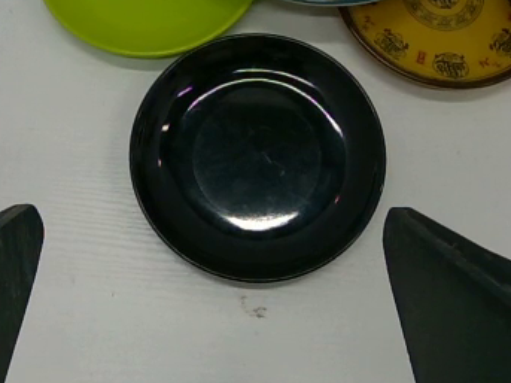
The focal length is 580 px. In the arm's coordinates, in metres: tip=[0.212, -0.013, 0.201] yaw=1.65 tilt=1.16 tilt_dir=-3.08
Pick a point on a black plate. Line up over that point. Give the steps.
Black plate: at (259, 158)
Where the gripper would land: (218, 271)
Offset right in the picture: about 0.024 m
Offset up in the picture: about 0.067 m
Picture right, in the arm's axes = (cos(yaw), sin(yaw)) = (cos(1.65), sin(1.65)) = (-0.079, 0.997)
Picture up, in the arm's axes = (-sin(yaw), cos(yaw)) = (-0.997, -0.079)
Move = offset right * picture right + offset up * picture up = 0.024 * (-0.079, 0.997) + 0.067 * (-0.997, -0.079) = (-0.069, 0.019) m
Target = tip + move = (0.212, -0.013) + (-0.069, 0.019) = (0.143, 0.006) m
Length of the move = sqrt((-0.069)^2 + 0.019^2) = 0.072 m
Lined up to begin with (within 0.02 m)? 0.072 >= 0.02, so no
